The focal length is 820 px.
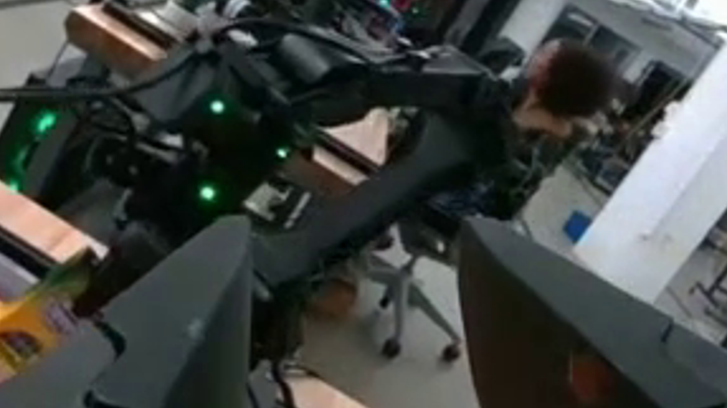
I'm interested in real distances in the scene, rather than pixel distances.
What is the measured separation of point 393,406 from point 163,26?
5.344 feet

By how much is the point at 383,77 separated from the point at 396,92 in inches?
0.63

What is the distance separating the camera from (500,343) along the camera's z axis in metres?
0.09

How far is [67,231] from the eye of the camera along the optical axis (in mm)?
893

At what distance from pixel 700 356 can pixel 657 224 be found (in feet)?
18.28

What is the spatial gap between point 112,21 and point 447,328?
222.4 cm

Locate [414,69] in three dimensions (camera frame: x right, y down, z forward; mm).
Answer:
(37, -101, 614)

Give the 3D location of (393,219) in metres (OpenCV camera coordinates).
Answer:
(0.021, 0.010, 0.614)

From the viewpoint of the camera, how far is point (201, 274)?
8.5 centimetres

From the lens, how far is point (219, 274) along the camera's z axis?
0.279 ft

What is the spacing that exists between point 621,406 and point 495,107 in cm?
58.4

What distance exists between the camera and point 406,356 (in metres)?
3.39

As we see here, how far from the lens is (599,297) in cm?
8.4

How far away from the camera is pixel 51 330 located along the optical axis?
2.203ft

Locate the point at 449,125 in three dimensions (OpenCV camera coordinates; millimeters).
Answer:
(63, -60, 623)

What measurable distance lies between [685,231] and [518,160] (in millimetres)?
5090

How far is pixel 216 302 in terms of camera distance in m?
0.08

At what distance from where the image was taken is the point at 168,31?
200.2cm
